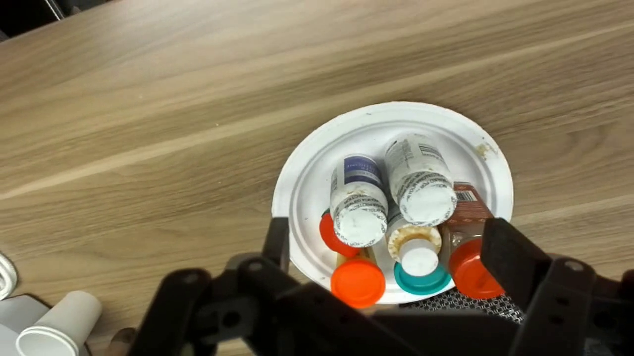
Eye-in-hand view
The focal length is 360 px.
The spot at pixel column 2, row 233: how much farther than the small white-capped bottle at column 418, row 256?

13.4 centimetres.

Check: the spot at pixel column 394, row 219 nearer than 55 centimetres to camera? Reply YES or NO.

YES.

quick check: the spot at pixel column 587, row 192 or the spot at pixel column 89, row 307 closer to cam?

The spot at pixel column 587, row 192.

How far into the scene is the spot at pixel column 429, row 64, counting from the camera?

29.3 centimetres.

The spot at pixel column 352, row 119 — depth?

29.4 centimetres.

